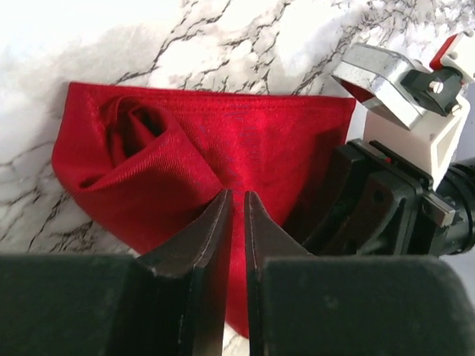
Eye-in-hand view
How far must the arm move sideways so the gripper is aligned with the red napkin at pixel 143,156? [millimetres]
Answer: 33mm to the left
